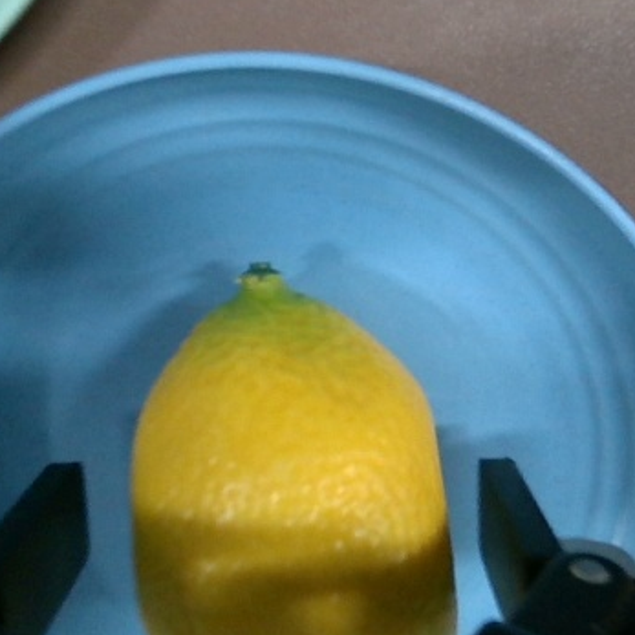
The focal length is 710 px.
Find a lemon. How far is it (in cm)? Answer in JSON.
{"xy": [291, 509], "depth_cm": 11.0}
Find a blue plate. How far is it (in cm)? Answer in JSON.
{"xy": [6, 321], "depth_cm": 15.9}
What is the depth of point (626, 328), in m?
0.15
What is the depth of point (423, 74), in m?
0.15
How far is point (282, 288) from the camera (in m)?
0.14
